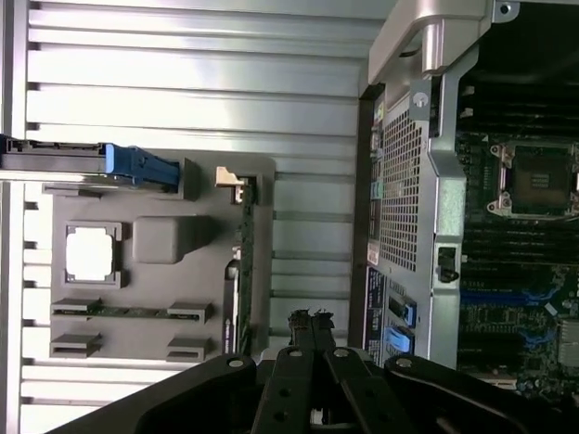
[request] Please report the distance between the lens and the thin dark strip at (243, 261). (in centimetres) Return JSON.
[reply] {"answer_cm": 29.3}
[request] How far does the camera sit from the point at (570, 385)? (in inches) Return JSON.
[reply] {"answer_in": 14.1}
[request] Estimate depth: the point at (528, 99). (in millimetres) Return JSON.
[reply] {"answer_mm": 350}
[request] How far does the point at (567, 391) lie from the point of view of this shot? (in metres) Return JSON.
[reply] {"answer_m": 0.358}
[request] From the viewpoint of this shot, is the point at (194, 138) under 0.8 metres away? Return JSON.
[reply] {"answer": true}
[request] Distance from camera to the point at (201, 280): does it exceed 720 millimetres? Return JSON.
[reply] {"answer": false}
